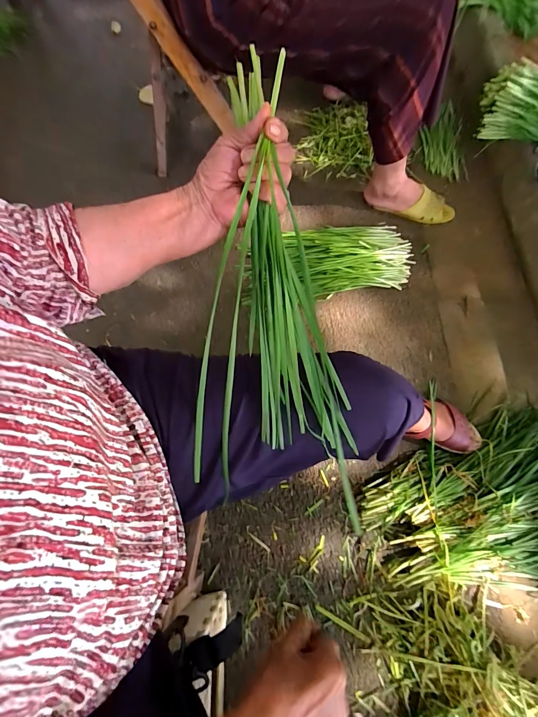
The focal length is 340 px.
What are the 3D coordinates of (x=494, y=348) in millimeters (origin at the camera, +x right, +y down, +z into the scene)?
(571, -24, 852)

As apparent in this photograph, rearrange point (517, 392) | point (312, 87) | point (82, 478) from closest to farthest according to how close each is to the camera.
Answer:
point (82, 478) → point (517, 392) → point (312, 87)

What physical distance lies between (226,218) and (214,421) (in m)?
0.213

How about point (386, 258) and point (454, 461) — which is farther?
point (386, 258)

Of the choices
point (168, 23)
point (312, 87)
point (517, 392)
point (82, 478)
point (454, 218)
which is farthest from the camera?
point (312, 87)

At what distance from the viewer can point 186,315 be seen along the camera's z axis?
87.7cm

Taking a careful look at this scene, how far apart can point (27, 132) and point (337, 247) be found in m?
1.535

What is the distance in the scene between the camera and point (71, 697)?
22.5 cm

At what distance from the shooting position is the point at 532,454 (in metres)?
0.721

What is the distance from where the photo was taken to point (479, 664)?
1.920 feet

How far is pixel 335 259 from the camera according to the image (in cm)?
86.0

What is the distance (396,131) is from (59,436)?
92.1 centimetres

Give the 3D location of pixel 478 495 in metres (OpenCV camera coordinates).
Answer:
(0.415, 0.271, 0.665)

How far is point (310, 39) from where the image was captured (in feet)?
2.043

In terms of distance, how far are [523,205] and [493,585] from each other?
990 millimetres

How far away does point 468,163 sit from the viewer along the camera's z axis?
3.497 ft

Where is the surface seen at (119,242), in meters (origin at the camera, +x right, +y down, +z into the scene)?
(-0.139, -0.108, 0.313)

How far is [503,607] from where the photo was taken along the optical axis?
25.63 inches

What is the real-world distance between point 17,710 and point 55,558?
0.071 metres

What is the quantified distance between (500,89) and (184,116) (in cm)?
94.4

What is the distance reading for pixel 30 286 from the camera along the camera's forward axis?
10.98 inches

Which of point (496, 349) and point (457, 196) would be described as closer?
point (496, 349)

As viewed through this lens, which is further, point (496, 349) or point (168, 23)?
point (496, 349)
